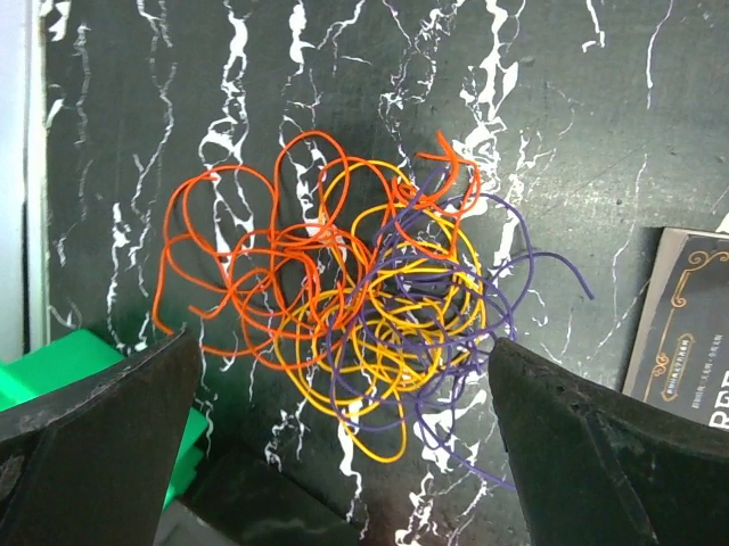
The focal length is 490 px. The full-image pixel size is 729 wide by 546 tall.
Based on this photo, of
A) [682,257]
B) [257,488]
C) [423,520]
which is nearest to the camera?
[682,257]

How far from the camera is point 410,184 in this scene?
0.888ft

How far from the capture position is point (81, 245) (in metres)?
0.301

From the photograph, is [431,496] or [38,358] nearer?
[38,358]

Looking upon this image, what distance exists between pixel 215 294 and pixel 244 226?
4.6 cm

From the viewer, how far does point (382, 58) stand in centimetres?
26.1

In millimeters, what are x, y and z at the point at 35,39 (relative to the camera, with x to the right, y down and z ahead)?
(-192, -137, 278)

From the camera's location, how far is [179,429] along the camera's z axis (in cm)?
12.2

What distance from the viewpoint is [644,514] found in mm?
67

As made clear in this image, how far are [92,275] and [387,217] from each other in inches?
7.47

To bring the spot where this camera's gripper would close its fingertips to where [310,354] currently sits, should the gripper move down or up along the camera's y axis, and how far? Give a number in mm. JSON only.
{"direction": "down", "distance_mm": 30}

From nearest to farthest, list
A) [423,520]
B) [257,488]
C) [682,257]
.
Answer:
1. [682,257]
2. [257,488]
3. [423,520]

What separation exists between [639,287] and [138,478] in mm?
261

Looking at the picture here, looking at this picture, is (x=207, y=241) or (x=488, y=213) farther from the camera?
(x=207, y=241)

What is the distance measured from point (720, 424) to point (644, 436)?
259 mm

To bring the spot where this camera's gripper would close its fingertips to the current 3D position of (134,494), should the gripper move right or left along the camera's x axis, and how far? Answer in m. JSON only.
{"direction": "left", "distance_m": 0.039}

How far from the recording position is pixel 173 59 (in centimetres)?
27.2

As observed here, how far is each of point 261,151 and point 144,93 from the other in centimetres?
7.7

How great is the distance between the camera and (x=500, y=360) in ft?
0.414

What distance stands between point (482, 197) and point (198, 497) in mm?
218

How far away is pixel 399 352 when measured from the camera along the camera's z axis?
287mm

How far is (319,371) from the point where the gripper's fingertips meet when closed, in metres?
0.158

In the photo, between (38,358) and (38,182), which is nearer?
(38,358)

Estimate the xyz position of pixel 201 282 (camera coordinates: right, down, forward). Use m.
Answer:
(-0.099, 0.006, 0.294)

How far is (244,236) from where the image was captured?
28.8cm

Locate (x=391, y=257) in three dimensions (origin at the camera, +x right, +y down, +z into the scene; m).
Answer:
(0.014, -0.008, 0.267)

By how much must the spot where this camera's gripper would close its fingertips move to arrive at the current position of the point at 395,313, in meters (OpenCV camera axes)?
(0.025, 0.004, 0.135)
